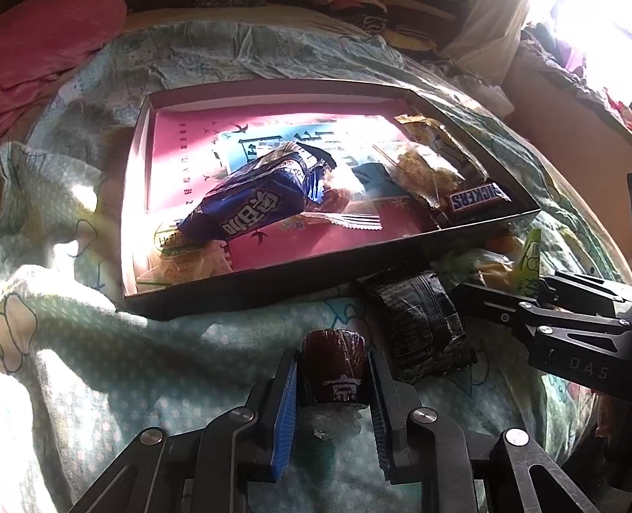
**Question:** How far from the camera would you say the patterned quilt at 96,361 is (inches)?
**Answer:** 4.1 inches

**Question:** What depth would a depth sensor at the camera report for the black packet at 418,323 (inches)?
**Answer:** 5.6 inches

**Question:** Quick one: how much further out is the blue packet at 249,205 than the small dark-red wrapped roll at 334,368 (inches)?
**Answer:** 0.9 inches

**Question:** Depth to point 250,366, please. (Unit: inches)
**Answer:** 4.9 inches

